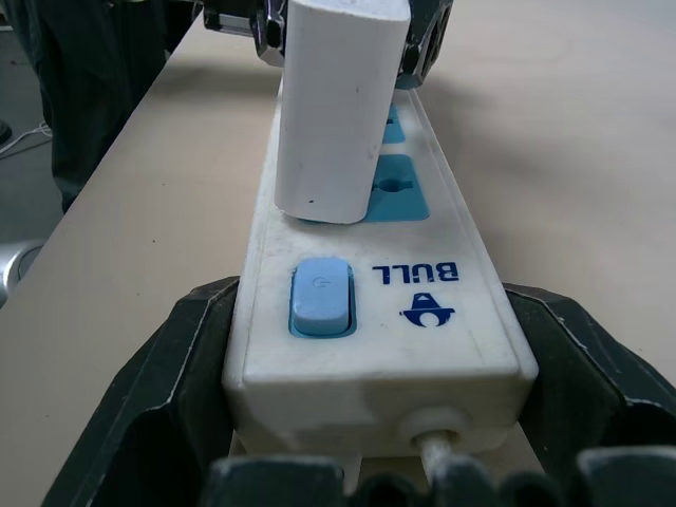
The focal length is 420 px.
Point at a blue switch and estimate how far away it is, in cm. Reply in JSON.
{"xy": [320, 296], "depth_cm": 7.6}
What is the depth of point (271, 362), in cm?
6.9
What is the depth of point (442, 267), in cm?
8.5
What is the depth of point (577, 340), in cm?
6.5
